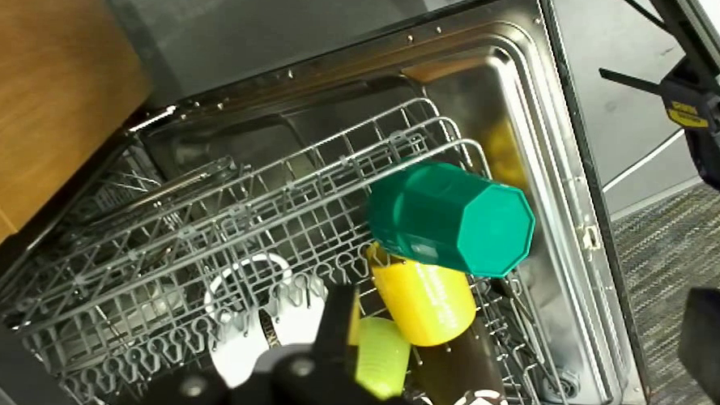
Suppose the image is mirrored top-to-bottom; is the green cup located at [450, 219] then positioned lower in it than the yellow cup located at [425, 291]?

yes

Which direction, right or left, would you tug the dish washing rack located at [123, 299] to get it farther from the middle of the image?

left

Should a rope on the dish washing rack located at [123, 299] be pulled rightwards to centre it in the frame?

yes

